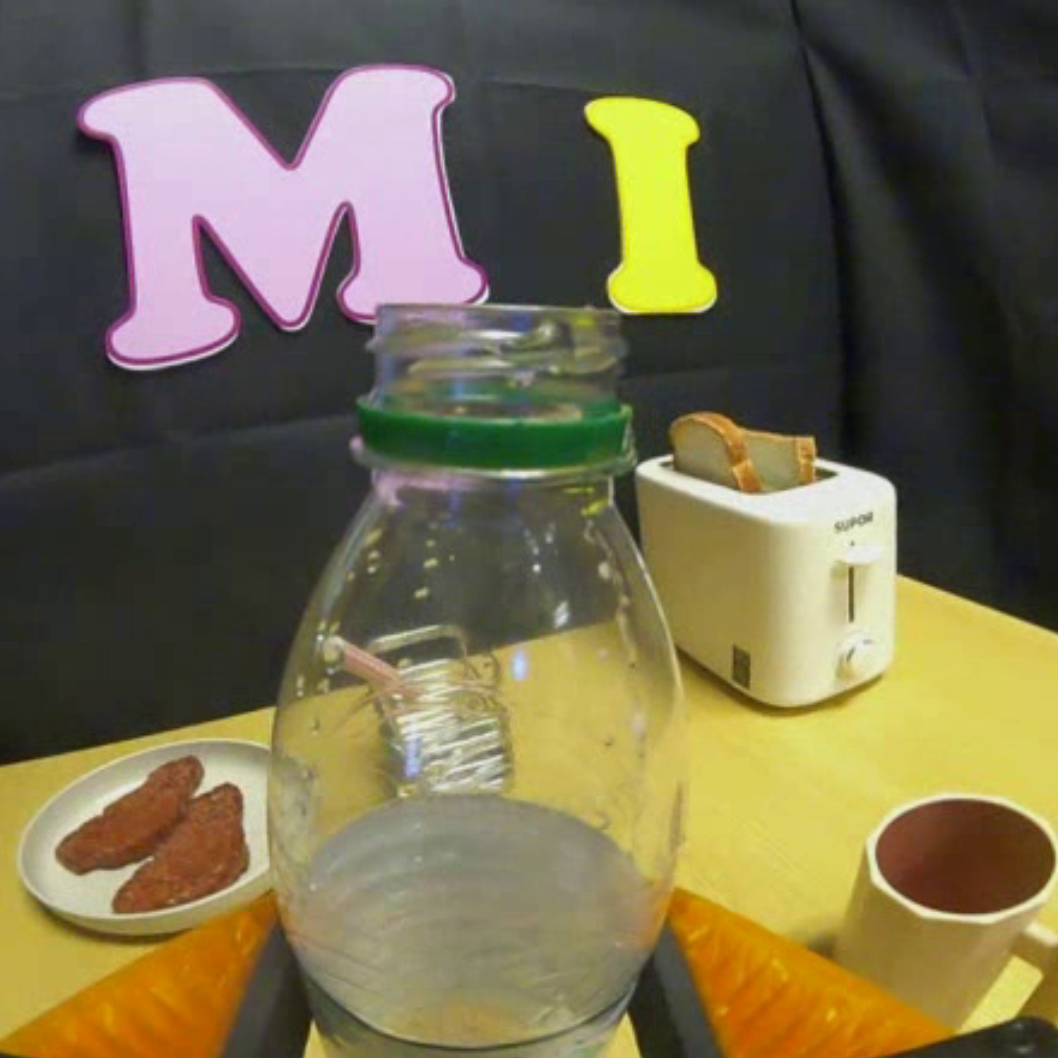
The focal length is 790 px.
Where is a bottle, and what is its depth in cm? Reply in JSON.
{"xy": [477, 734], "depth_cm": 9.0}
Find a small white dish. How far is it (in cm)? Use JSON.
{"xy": [70, 890], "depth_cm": 41.4}
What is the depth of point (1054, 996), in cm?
17.5
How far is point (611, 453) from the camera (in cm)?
9.0
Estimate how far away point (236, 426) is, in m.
0.670
